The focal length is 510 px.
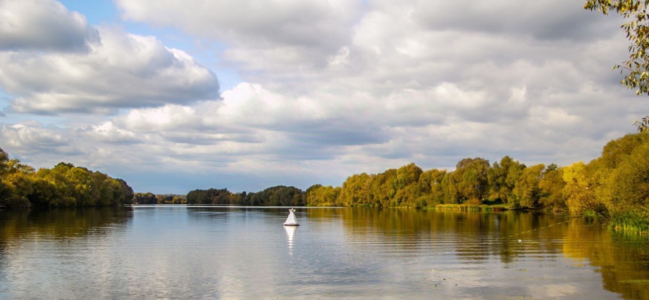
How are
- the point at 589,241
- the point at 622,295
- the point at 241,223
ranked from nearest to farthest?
the point at 622,295 < the point at 589,241 < the point at 241,223

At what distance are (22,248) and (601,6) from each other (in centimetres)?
3447

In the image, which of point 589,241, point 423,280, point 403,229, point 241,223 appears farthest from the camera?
point 241,223

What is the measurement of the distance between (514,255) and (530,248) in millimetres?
5301

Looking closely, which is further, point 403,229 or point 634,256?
point 403,229

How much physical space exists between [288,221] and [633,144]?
39000 mm

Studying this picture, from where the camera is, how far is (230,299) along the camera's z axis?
1786 centimetres

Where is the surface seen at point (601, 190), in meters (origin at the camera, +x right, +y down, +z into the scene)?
(26.91, 3.92, 49.19)

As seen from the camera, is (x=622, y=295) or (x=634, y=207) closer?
(x=622, y=295)

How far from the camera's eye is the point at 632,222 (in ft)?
147

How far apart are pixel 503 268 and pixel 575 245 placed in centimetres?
1443

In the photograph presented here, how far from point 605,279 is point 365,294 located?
1005 centimetres

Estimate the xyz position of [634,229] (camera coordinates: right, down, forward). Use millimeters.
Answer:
(27334, 7007, 44719)

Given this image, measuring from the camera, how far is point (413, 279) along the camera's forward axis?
835 inches

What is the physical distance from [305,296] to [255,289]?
8.62 ft

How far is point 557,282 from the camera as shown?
65.5 feet

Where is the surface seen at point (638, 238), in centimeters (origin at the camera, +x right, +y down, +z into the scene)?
(2357, 669, 3806)

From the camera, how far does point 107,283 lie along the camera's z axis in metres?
20.9

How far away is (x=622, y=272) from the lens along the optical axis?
73.1 feet

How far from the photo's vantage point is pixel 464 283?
20094 millimetres

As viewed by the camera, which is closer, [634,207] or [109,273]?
[109,273]

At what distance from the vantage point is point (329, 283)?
20.9 meters

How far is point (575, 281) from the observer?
2014 centimetres
